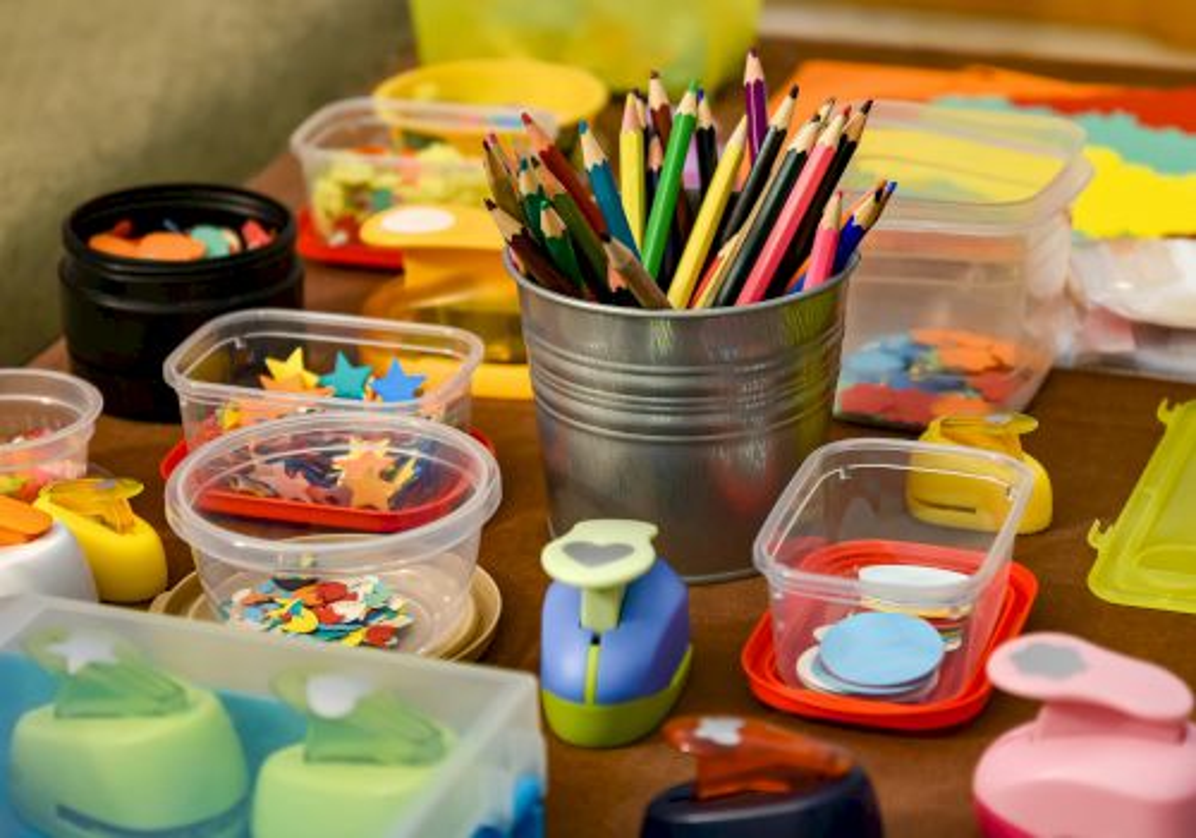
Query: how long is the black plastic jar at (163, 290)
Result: around 10.2 cm
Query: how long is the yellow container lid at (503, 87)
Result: around 11.0 cm
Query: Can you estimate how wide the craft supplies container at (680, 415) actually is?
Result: roughly 10.2 cm
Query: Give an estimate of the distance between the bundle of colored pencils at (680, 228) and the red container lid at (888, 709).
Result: That's roughly 20.9 cm.
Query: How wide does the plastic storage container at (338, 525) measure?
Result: Probably around 11.2 cm.
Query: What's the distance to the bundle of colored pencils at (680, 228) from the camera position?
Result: Approximately 113.7 cm.
